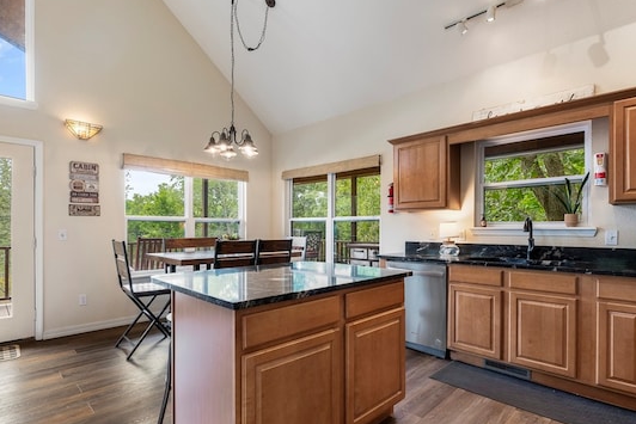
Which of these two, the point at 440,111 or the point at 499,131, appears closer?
the point at 499,131

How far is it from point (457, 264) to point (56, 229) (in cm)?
393

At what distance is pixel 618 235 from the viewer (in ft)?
9.36

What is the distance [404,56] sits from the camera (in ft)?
12.3

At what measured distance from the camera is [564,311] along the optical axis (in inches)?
101

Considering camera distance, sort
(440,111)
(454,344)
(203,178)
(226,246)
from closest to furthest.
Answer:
(226,246)
(454,344)
(440,111)
(203,178)

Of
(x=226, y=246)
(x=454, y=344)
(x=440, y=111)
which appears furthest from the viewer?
(x=440, y=111)

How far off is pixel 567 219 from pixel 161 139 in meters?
4.34

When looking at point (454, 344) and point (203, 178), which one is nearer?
point (454, 344)

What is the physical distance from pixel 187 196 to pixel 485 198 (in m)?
3.59

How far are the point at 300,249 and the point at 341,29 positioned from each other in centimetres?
241

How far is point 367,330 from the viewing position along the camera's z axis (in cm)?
189

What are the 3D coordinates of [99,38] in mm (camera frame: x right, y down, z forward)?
(-2437, -1927, 3847)

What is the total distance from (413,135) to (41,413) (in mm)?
3735

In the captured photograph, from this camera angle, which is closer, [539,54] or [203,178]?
[539,54]

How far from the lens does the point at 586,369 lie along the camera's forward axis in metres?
2.48

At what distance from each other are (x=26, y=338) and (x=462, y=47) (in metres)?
5.11

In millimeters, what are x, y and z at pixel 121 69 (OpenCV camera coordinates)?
(-2293, -1650, 4019)

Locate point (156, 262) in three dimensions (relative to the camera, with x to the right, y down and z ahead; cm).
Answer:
(-204, 63, 428)

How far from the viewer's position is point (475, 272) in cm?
296

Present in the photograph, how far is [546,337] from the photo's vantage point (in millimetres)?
2632

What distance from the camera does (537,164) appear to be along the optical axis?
11.0 feet

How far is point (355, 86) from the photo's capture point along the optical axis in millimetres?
4305
